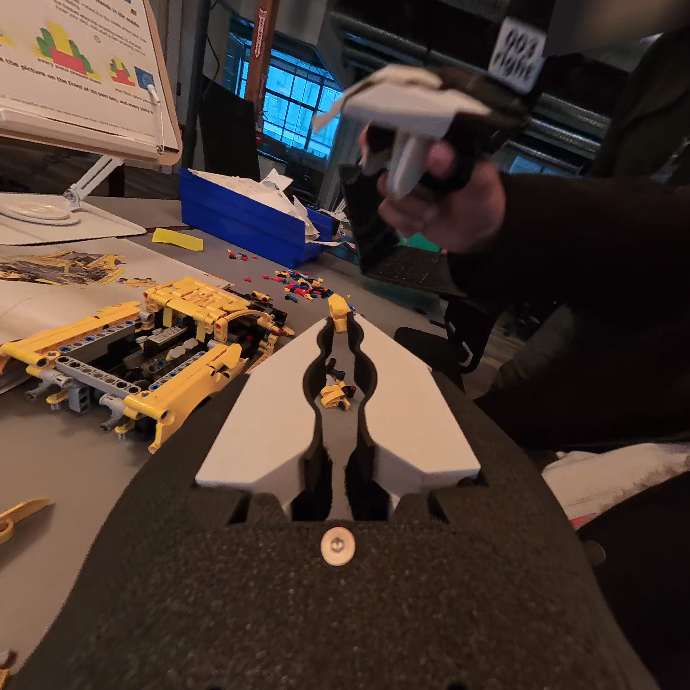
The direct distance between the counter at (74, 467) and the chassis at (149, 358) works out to 79 millimetres.
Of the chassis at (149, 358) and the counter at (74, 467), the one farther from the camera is the chassis.
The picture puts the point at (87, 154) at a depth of 3499 millimetres.
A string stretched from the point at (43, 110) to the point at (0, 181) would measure 2413 millimetres.
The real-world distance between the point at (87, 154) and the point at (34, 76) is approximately 4694 millimetres.
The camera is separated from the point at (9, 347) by 171 millimetres.
